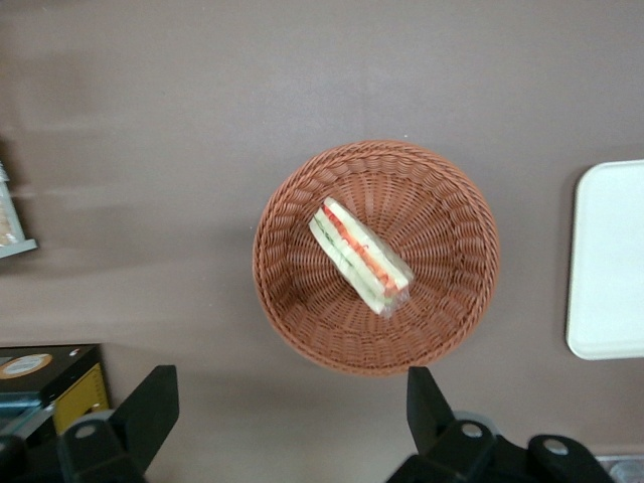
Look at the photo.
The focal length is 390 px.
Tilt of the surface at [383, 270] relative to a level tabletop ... 42°
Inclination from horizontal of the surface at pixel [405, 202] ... 10°
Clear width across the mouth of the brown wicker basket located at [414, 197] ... 27.2 cm
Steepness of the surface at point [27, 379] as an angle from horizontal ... 89°
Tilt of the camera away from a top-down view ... 13°
